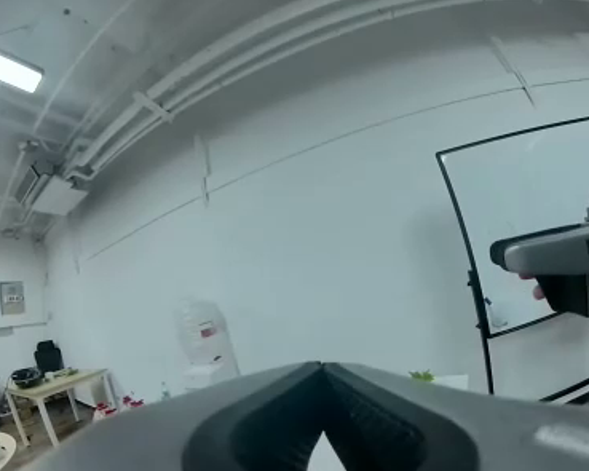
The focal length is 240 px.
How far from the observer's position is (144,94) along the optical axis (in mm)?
1389

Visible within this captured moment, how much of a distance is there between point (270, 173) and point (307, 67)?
0.896 meters

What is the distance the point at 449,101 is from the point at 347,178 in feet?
2.721

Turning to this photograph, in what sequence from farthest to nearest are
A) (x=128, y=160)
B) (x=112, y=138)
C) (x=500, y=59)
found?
(x=128, y=160)
(x=112, y=138)
(x=500, y=59)

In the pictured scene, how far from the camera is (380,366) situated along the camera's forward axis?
1.248m

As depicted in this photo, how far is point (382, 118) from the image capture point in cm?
138.3

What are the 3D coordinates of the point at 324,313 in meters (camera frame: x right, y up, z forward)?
(0.181, -0.478, 1.413)

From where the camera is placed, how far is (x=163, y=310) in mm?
1962

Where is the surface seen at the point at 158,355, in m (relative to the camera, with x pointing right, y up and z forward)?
(-1.279, -1.097, 1.967)

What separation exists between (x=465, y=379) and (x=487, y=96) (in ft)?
5.232

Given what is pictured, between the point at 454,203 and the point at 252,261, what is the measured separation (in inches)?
49.56

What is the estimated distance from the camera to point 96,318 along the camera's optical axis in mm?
2472

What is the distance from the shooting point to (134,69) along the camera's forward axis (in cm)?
164.5

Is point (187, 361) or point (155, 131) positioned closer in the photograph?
point (187, 361)

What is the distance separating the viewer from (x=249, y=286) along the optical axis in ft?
5.359

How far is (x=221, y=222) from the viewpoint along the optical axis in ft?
5.832

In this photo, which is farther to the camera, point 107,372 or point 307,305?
point 107,372

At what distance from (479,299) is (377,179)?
0.856 m

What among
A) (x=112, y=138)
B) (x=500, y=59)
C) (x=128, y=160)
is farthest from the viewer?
(x=128, y=160)

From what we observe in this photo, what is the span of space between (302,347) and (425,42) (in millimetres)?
2281

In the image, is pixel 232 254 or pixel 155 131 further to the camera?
pixel 155 131

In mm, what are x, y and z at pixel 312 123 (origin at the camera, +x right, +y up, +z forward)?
(112, 770, 1571)

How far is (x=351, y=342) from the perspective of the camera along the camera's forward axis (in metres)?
1.330
